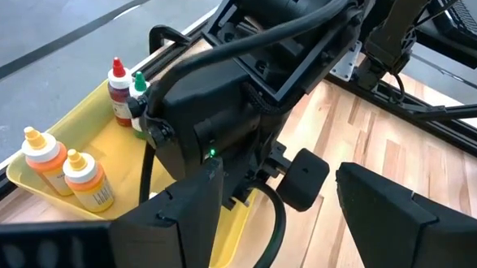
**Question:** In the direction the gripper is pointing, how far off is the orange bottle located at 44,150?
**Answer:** 13.8 cm.

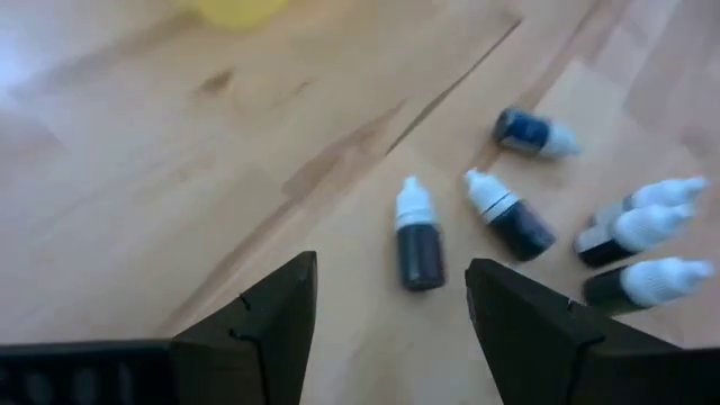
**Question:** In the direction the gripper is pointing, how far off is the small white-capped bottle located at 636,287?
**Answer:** 2.8 cm.

